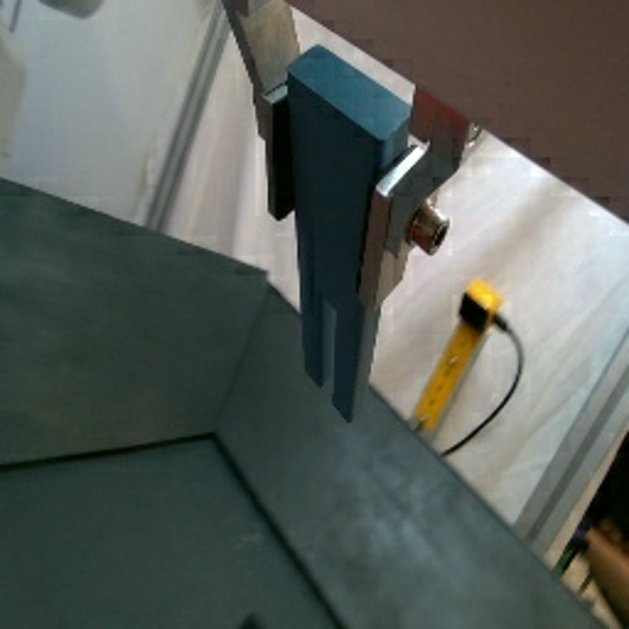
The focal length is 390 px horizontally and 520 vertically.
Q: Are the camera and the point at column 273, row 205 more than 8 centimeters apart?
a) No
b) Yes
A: b
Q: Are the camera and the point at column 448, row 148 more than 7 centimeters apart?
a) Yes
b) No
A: a
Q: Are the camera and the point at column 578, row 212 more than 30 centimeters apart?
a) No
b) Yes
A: b
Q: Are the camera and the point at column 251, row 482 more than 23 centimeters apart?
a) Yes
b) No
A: a
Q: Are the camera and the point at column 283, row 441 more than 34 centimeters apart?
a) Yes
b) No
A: a
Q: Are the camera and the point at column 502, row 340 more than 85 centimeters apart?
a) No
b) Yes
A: a
